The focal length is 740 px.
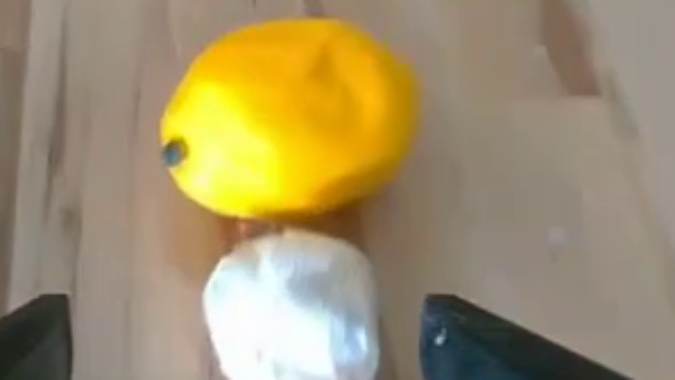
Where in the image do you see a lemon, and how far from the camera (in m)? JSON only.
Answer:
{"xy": [286, 116], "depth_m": 0.163}

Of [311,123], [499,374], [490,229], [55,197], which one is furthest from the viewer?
[490,229]

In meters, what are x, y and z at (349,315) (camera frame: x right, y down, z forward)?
(0.002, 0.029, 0.172)

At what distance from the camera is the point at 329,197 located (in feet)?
0.571

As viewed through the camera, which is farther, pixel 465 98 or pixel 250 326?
pixel 465 98

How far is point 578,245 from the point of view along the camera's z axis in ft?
0.708

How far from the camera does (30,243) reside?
18.4 centimetres

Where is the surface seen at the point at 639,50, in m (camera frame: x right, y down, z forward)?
(0.093, -0.044, 0.255)

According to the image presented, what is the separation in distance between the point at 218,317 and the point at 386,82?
0.067 m

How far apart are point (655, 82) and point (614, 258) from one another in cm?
6.6

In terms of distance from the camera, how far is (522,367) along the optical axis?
0.282ft

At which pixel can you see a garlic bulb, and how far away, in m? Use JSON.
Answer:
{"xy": [297, 347], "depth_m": 0.165}

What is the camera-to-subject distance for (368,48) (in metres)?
0.181

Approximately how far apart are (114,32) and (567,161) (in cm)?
14.0

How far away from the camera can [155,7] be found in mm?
229

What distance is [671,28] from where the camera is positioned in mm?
262

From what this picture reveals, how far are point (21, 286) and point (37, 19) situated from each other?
0.090 metres

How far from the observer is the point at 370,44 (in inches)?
7.23

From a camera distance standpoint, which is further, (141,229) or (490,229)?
(490,229)
